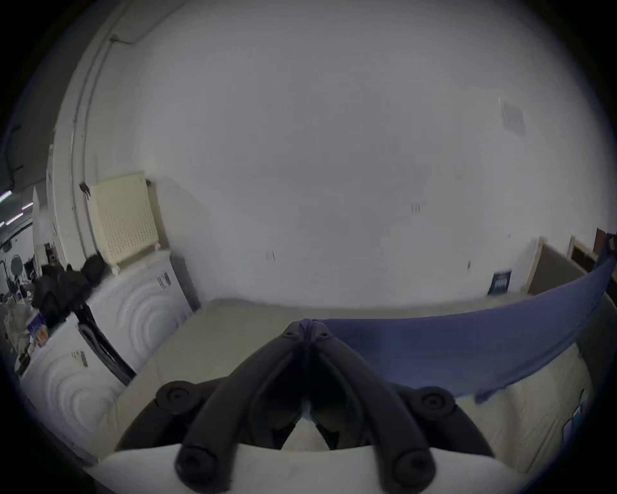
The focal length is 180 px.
Which one is farther, camera-wise: the spot at pixel [290, 112] or the spot at pixel [390, 278]?
1. the spot at pixel [390, 278]
2. the spot at pixel [290, 112]
1.

Tell me the distance between the camera and the spot at pixel [451, 195].
1. 0.578 metres
2. 1.082 metres
1.

How distant is the spot at pixel [451, 195] from the spot at pixel [289, 127]?
1. 0.706 metres
2. 1.357 metres
1.

Is the spot at pixel [219, 147] farther from the camera than the spot at pixel [265, 105], or is it the other way around?
1. the spot at pixel [219, 147]
2. the spot at pixel [265, 105]
1.

Give me the depth of the spot at pixel [361, 232].
1. 3.423 metres
2. 0.324 metres
3. 0.711 metres
4. 1.561 metres
3.

Looking at this photo, what's the depth of the spot at pixel [289, 127]?
1. 0.288 metres
2. 0.613 metres
2.

Could you tell me how far apart the spot at pixel [265, 105] and the spot at pixel [219, 147] really are?
1. 0.281 metres
2. 0.595 metres
3. 0.133 metres
1.

